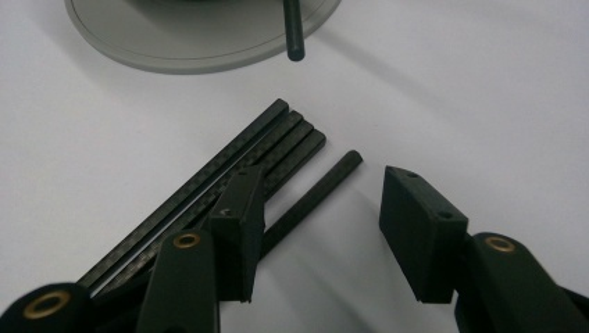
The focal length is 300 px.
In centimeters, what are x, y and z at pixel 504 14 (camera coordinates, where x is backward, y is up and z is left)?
(-15.6, 8.0, -11.0)

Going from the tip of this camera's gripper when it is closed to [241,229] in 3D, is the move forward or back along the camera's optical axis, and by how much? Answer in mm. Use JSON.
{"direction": "back", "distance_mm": 46}

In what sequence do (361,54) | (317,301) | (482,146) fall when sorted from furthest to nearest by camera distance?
(361,54)
(482,146)
(317,301)

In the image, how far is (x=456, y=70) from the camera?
5.56 inches

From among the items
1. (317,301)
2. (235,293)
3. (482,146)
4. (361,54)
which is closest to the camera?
(235,293)

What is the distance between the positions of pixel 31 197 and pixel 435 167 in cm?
16.3

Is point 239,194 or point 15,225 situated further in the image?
point 15,225

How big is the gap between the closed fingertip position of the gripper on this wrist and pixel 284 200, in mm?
14

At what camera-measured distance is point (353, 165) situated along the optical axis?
0.390 ft

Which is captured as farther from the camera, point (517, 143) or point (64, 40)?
point (64, 40)

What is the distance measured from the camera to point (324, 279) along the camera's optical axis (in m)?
0.105

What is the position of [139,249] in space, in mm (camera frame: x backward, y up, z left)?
(-108, -30, 55)

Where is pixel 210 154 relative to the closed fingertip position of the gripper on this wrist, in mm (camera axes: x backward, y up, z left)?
(-14, 14, 44)

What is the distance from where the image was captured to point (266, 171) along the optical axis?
4.60 inches

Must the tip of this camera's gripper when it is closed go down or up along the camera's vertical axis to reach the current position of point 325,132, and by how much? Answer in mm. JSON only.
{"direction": "up", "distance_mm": 23}

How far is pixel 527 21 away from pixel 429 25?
1.95 inches

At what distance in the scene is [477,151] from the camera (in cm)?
12.3

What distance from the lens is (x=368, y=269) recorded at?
0.105 metres

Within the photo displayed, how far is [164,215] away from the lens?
111 millimetres

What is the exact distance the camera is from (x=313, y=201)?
0.113 meters

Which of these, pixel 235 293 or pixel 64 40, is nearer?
pixel 235 293

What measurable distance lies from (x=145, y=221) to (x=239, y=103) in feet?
0.207

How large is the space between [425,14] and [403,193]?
0.400 feet

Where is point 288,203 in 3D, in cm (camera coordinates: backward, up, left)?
(-11.6, -1.4, 0.2)

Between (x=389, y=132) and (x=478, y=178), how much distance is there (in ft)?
0.127

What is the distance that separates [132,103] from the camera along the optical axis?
5.42 inches
